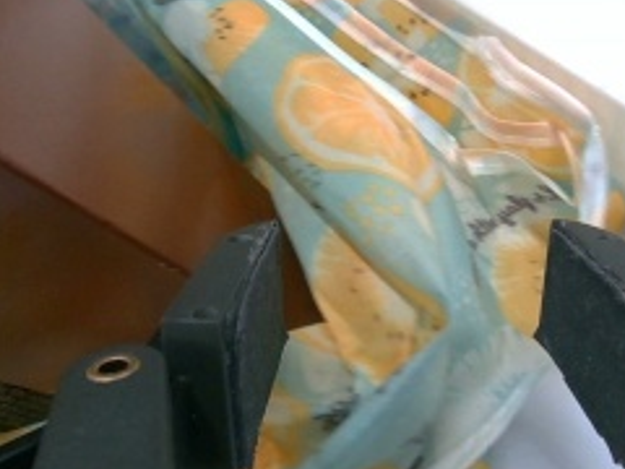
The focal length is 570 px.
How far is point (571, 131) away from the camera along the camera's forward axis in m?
0.13

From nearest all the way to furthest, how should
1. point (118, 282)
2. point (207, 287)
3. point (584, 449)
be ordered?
1. point (207, 287)
2. point (118, 282)
3. point (584, 449)

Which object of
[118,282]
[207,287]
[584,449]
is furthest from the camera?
[584,449]

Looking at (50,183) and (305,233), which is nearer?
(50,183)

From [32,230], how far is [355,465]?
0.08m

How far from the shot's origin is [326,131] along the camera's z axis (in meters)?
0.14

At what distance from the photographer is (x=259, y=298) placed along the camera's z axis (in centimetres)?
8.5

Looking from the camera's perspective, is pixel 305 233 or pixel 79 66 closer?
pixel 79 66

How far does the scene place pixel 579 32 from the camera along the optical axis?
0.596 feet

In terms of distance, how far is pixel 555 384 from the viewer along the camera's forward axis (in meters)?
0.13

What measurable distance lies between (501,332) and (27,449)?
0.10 metres

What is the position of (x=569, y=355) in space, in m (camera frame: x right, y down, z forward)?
(0.042, 0.020, 0.088)

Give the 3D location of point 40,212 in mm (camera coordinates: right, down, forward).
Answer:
(-38, -3, 85)

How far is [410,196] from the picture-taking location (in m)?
0.13

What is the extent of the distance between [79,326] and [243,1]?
3.85 inches

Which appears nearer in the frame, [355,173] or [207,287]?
[207,287]

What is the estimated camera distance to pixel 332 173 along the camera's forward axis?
0.14 meters

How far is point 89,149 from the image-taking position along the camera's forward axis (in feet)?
0.31

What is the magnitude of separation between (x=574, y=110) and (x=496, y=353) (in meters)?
0.06

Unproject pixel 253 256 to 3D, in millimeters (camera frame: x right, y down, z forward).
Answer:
(-9, 3, 88)

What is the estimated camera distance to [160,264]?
0.09 m

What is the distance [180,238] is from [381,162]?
0.195ft
